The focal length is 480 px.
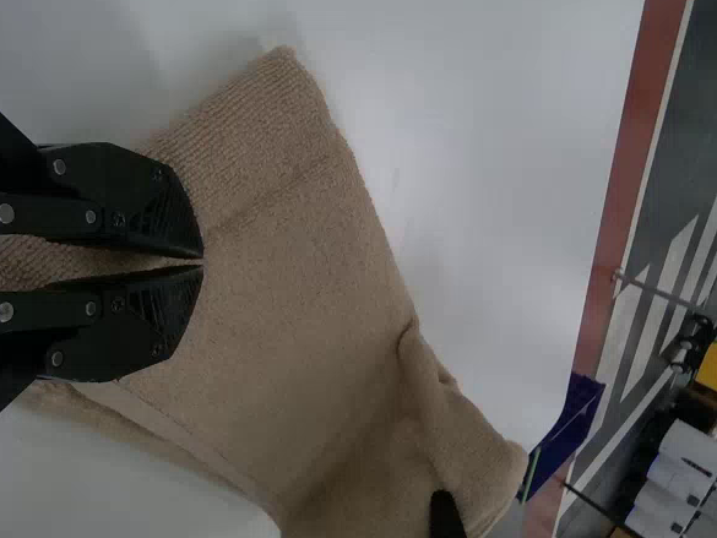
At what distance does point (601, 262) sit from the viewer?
10.090 feet

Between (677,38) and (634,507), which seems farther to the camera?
(634,507)

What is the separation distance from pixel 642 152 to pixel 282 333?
10.313 feet

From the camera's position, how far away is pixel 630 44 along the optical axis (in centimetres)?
43.1

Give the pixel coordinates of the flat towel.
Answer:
(304, 280)

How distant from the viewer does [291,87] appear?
0.719 ft

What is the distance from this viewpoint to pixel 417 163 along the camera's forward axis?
1.037 feet

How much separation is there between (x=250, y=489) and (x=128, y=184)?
231 mm

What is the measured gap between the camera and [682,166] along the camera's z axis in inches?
133.57

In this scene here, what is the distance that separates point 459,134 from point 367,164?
8.4 cm

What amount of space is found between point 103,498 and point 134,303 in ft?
0.48

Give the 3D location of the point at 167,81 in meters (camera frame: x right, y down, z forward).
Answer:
(-0.078, -0.076, 0.194)

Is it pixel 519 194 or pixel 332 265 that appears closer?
pixel 332 265

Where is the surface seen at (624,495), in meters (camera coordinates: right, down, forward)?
(4.362, 3.725, 7.823)

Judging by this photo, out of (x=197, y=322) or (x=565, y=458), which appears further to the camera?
(x=565, y=458)

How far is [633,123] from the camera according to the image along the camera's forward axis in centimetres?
253.6

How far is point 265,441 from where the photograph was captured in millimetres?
306

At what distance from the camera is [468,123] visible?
1.090ft
